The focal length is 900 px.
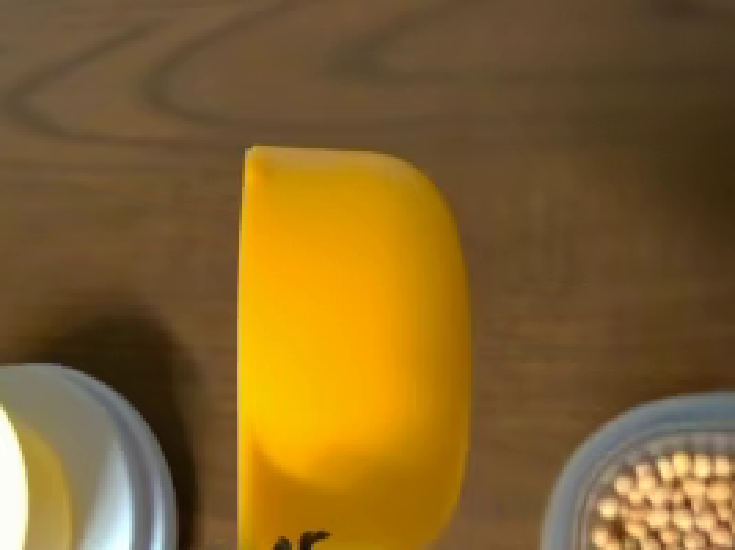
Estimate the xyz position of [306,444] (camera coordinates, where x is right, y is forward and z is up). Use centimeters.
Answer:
(-0.7, 10.6, -2.0)

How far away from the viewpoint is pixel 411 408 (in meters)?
0.11

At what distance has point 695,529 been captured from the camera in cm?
26.6

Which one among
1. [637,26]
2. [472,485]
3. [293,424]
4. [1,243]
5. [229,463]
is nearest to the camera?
[293,424]

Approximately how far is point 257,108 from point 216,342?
11.6 centimetres

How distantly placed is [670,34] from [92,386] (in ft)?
0.90

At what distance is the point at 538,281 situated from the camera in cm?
35.8

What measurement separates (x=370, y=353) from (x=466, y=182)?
0.916 feet

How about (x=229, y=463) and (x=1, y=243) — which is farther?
(x=1, y=243)

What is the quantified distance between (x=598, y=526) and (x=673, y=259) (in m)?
0.12

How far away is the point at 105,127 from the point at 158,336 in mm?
124

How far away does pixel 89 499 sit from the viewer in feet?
1.08

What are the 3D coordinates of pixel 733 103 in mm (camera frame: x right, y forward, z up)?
(135, 364, 64)

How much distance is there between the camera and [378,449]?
0.356ft

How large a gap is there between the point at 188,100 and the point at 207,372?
14.3 centimetres

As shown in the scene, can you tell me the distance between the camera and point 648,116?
14.63 inches

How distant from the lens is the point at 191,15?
0.46 meters

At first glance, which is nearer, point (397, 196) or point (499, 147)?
point (397, 196)

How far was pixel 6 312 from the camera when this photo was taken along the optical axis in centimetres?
42.7

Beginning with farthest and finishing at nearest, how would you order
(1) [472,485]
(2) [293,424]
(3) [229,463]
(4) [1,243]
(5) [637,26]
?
(4) [1,243]
(5) [637,26]
(3) [229,463]
(1) [472,485]
(2) [293,424]

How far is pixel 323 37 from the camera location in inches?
17.01

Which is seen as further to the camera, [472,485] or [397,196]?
[472,485]

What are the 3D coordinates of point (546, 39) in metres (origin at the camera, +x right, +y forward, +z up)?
(0.073, 0.398, 0.099)
